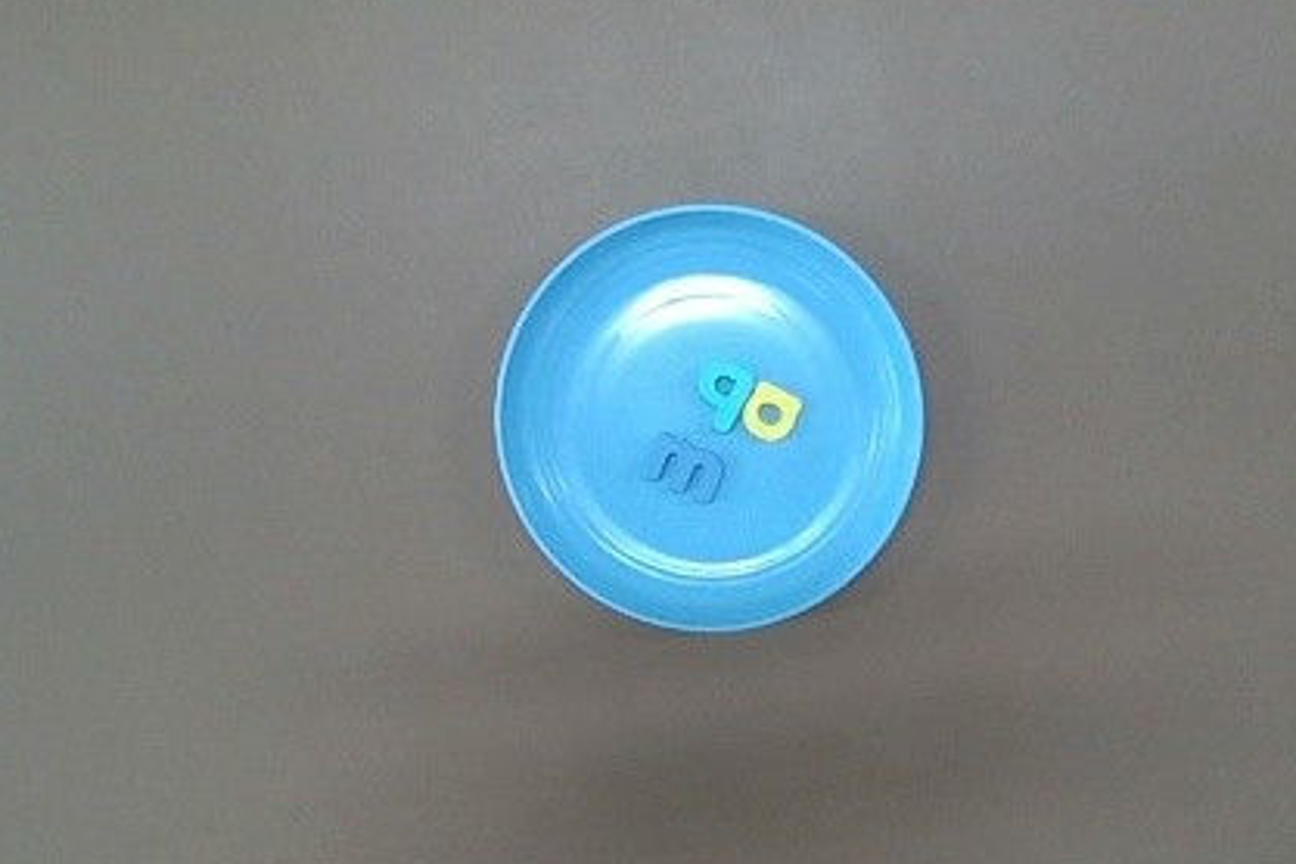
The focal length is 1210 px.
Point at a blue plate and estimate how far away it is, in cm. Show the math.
Position in the image: (573, 495)
Edge pixels: (495, 419), (924, 419)
Size in pixels = 924 − 495 = 429 px
Physical size ≈ 19.8 cm
Depth = focal length × physical size ÷ size in pixels = 1210 × 19.8 ÷ 429 = 55.8 cm
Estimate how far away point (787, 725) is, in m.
0.599
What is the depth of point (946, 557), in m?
0.585
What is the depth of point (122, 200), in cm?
57.0
